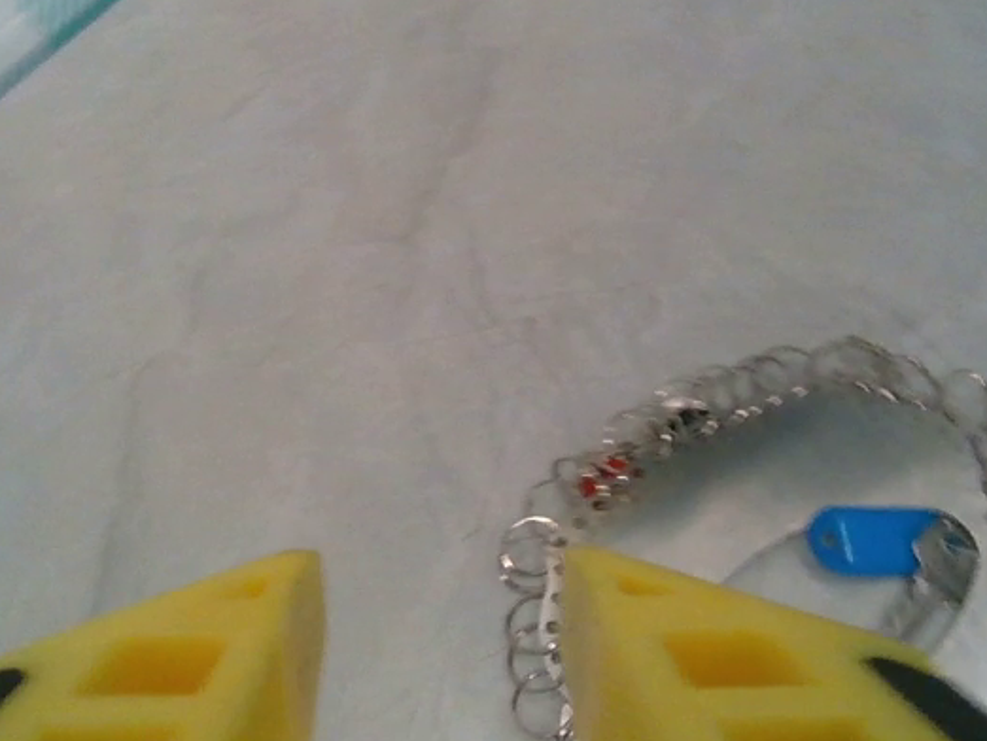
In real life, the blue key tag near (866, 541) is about 34 mm long.
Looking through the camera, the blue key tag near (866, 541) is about 243 mm away.
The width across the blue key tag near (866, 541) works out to 23 mm.
